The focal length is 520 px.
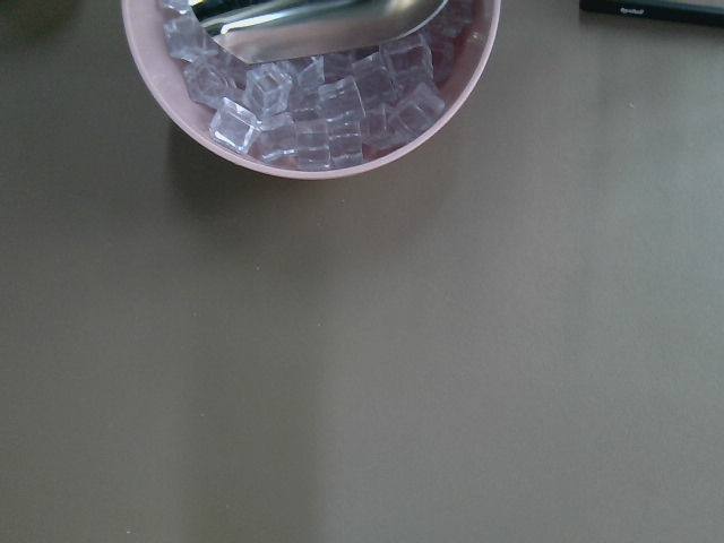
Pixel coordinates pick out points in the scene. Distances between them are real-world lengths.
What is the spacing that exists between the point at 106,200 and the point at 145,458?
0.18m

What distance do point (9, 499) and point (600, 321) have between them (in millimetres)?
425

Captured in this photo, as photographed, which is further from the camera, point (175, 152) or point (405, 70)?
point (175, 152)

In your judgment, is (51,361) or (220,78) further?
(51,361)

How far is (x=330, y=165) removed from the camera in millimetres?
306

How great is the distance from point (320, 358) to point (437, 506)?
12.8 centimetres

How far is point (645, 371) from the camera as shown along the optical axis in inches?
14.06

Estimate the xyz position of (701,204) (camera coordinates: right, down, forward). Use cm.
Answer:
(23.4, -4.5, 36.0)

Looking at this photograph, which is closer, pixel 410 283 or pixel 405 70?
pixel 405 70

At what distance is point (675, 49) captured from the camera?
0.36 meters

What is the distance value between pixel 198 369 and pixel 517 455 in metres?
0.23

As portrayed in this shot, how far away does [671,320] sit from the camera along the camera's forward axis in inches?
14.09

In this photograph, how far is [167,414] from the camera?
0.36 m

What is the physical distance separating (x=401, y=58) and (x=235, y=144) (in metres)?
0.11

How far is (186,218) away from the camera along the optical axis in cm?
36.4

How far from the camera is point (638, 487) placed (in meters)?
0.35

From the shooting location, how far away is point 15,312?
0.36m

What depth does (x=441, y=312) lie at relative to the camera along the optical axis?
0.36 meters

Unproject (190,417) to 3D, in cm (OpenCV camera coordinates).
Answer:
(-11.9, 10.2, 36.0)

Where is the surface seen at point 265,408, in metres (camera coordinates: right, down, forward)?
(-0.067, 0.096, 0.360)

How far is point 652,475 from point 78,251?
424 millimetres
